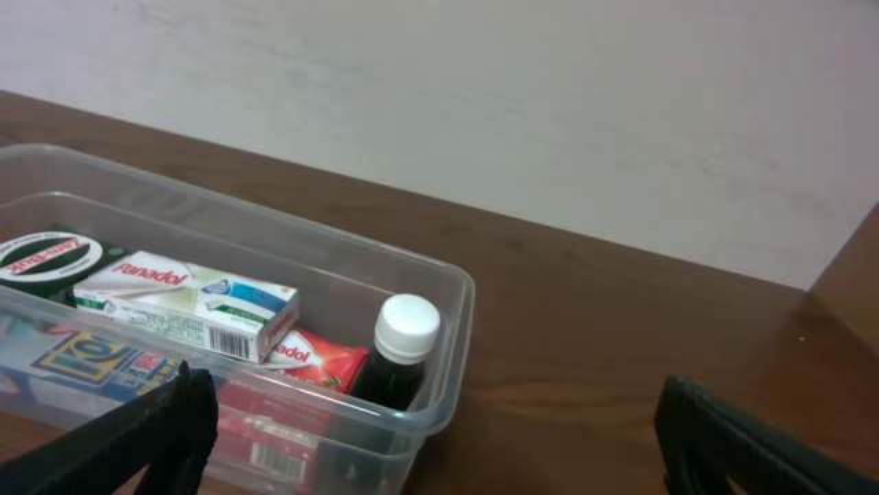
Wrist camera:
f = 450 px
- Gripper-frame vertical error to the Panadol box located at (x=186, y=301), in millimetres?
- For the arm to point straight at the Panadol box located at (x=186, y=301), its up/down shift in the end effector's frame is 67 millimetres down.
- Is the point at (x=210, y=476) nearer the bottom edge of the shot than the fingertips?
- Yes.
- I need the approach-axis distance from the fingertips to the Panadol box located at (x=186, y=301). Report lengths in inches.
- The Panadol box located at (x=186, y=301) is 5.9 inches ahead.
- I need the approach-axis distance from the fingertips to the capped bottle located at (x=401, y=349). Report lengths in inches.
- The capped bottle located at (x=401, y=349) is 4.2 inches ahead.
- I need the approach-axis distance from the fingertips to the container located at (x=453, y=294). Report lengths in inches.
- The container located at (x=453, y=294) is 6.8 inches ahead.
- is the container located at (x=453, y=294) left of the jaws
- no
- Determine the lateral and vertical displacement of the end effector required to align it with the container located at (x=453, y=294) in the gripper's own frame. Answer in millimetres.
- To line the gripper up with the container located at (x=453, y=294) in its own frame, it should move 11 millimetres right and 75 millimetres down.
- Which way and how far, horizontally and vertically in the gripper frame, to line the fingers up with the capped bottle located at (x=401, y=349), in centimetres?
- The sideways and vertical offset from the gripper's axis to the capped bottle located at (x=401, y=349) is 1.7 centimetres left and 6.6 centimetres down.
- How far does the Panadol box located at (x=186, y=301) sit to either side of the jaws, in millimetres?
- Close to 148 millimetres left.
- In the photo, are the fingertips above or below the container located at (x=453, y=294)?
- In the photo, the fingertips are below the container located at (x=453, y=294).
